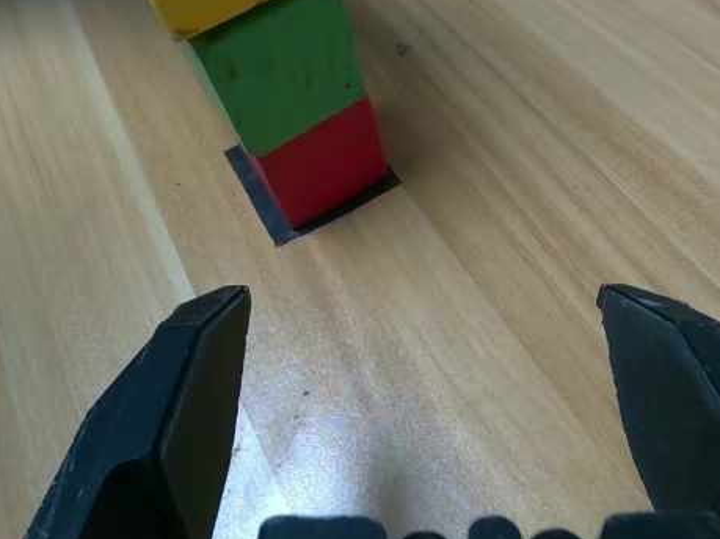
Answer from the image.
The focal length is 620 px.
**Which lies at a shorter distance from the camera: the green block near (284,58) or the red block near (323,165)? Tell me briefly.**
The green block, it seems.

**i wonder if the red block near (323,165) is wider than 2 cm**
yes

